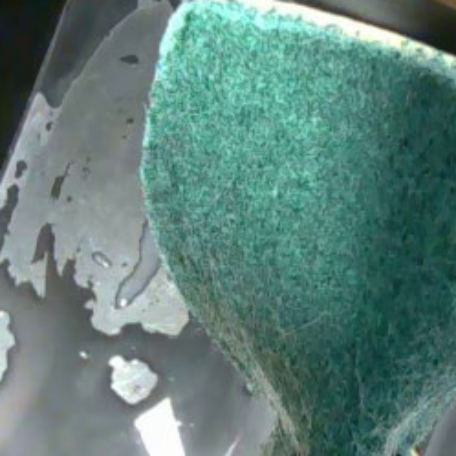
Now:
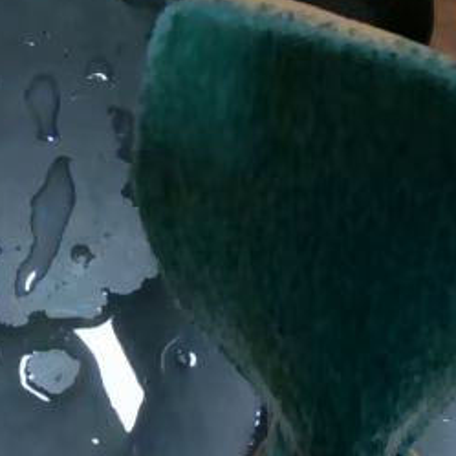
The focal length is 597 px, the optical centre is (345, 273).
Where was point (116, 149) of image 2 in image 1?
hidden
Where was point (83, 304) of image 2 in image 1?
[169, 322]
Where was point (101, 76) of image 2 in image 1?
hidden
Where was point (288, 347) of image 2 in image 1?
moved
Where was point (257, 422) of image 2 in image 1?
out of view
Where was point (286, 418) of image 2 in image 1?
on the gripper
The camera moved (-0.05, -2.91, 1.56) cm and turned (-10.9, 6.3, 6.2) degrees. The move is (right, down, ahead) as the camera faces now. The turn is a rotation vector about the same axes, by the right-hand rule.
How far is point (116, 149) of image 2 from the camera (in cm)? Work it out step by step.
Match in image 1: hidden, so can't triangulate
Estimated depth ≈ 21.7 cm
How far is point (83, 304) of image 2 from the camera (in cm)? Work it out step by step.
Match in image 1: (169, 322)
Lens distortion: small
Without the rotation = (169, 322) rotated by (10.9, -6.3, -6.2) degrees = (95, 231)
Disparity in y = 231 − 304 = -73 px
Pixels from centre = 231 − 273 = -42 px
Depth = (focal length × move down − pixels from centre × move ahead) ÷ disparity = (597 × (-2.91) − (-42) × 1.56) ÷ (-73) = (-1737.27 − (-65.52)) ÷ (-73) = -1671.75 ÷ (-73) = 22.9 cm
